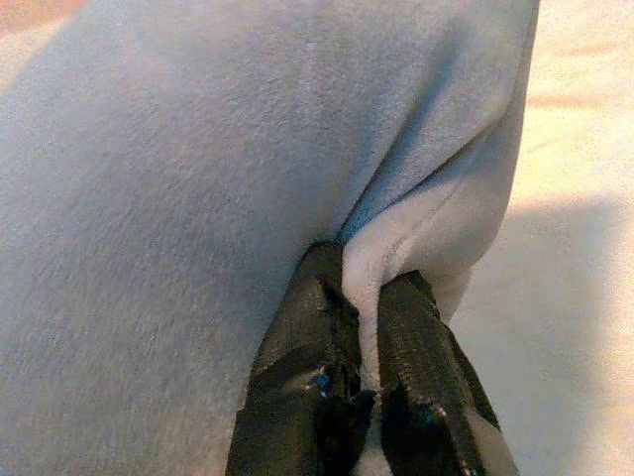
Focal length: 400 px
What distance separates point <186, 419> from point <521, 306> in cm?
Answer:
26.8
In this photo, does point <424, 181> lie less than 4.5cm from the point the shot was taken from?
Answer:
No
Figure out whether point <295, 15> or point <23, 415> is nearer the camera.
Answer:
point <23, 415>
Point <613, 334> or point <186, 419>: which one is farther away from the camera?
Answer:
point <613, 334>
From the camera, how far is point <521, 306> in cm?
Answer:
27.8
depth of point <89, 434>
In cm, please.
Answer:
6.4
